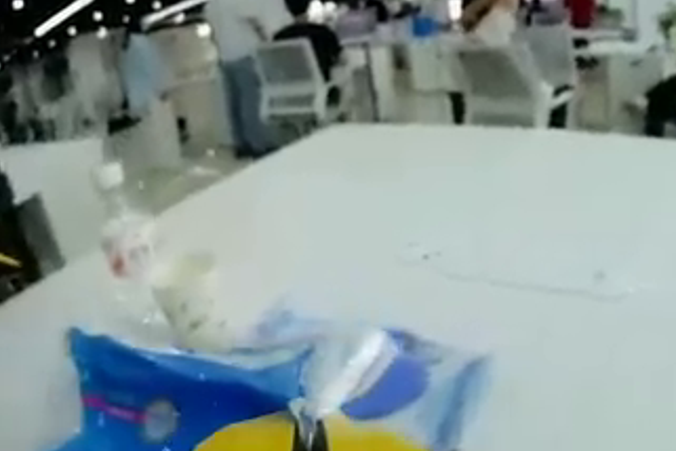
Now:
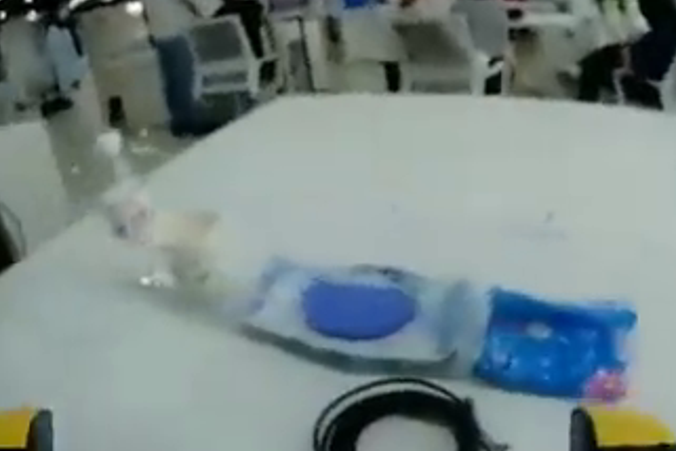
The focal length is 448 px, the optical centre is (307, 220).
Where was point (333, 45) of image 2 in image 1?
[400, 72]
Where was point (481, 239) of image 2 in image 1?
[515, 298]
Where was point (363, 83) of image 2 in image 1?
[428, 112]
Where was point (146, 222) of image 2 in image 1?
[147, 259]
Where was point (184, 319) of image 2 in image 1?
hidden
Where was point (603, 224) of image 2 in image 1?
[658, 283]
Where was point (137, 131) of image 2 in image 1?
[204, 151]
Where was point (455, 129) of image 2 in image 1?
[507, 166]
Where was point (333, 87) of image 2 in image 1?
[398, 115]
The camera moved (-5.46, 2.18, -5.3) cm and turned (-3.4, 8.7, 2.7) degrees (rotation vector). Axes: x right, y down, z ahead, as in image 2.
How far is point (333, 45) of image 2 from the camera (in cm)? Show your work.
Same point in image 1: (400, 72)
Lens distortion: too large to triangulate
Depth ≈ 487.0 cm
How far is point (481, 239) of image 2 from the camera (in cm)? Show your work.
Same point in image 1: (515, 298)
Lens distortion: too large to triangulate
Depth ≈ 47.4 cm
